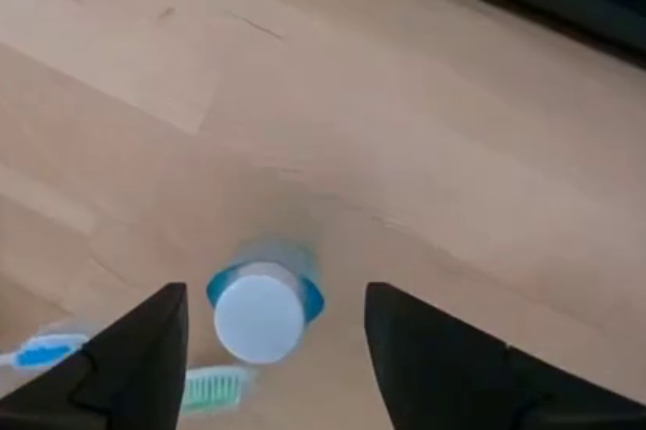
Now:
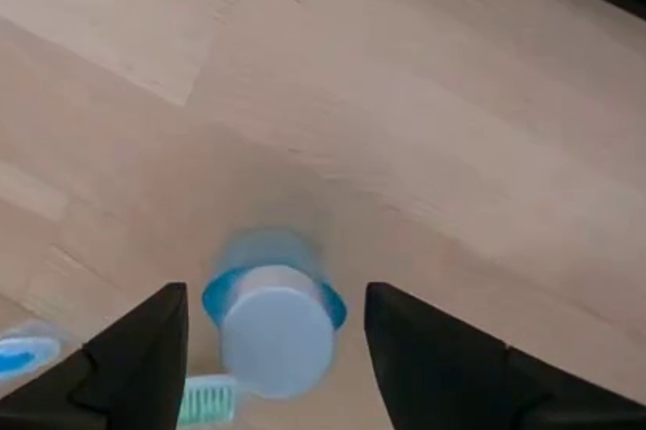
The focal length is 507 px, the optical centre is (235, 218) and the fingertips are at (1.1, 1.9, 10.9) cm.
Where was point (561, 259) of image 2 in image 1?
[532, 262]
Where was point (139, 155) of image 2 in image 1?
[156, 177]
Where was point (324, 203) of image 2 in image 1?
[318, 215]
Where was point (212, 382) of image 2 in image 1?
[219, 372]
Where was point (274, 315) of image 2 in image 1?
[261, 306]
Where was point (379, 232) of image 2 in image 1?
[367, 239]
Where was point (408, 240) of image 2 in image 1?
[394, 246]
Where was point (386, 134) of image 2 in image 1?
[372, 156]
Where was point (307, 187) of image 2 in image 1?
[302, 202]
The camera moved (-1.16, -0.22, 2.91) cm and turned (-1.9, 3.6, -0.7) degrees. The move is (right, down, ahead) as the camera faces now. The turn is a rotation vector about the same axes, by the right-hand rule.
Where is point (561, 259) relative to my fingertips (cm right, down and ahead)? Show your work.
In image 1: (532, 262)
Lens distortion: small
Without the rotation = (532, 262) rotated by (1.9, -3.6, 0.7) degrees = (490, 247)
Parallax in x = 490 - 561 = -71 px
Pixels from centre = 490 - 235 = 255 px
Depth = (focal length × move right - pixels from centre × move ahead) / parallax = (507 × (-1.16) - 255 × 2.91) / (-71) = (-588.12 - 742.05) / (-71) = -1330.17 / (-71) = 18.7 cm
Right of the camera = (x - centre x) × depth / focal length = (561 - 235) × 18.7 / 507 = 12.0 cm
Down from the camera = (y - centre y) × depth / focal length = (259 - 218) × 18.7 / 507 = 1.5 cm
Offset = (right, down, depth) - fingertips = (12.0, 1.5, 18.7) - (1.1, 1.9, 10.9) = (10.9, -0.4, 7.8) cm
If I closed now, would that point be between the fingertips? no
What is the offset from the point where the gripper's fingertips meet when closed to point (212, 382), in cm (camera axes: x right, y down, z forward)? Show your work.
In image 1: (219, 372)
Lens distortion: small
Without the rotation = (219, 372) rotated by (1.9, -3.6, 0.7) degrees = (186, 354)
Parallax in y = 354 - 382 = -28 px
Pixels from centre = 354 - 218 = 136 px
Depth = (focal length × move down - pixels from centre × move ahead) / parallax = (507 × (-0.22) - 136 × 2.91) / (-28) = (-111.54 - 395.76) / (-28) = -507.3 / (-28) = 18.1 cm
Right of the camera = (x - centre x) × depth / focal length = (212 - 235) × 18.1 / 507 = -0.8 cm
Down from the camera = (y - centre y) × depth / focal length = (382 - 218) × 18.1 / 507 = 5.9 cm
Offset = (right, down, depth) - fingertips = (-0.8, 5.9, 18.1) - (1.1, 1.9, 10.9) = (-1.9, 4.0, 7.2) cm
If I closed now, would that point be between the fingertips? no
